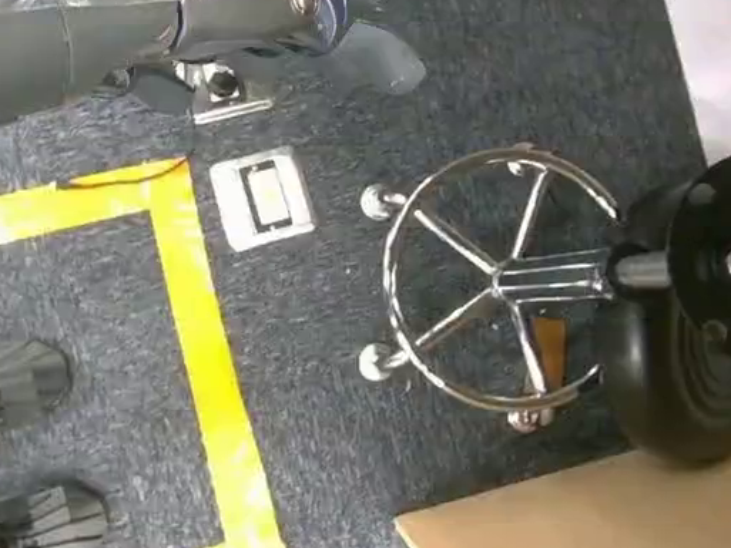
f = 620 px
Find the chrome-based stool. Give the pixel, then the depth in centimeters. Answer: (525, 291), 70.8 centimetres
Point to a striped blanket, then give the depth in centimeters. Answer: Striped blanket not visible.
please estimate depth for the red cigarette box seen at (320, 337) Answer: Can't see any red cigarette box.
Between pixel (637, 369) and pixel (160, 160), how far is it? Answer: About 60.0 centimetres.
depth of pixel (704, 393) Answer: About 74.0 centimetres.
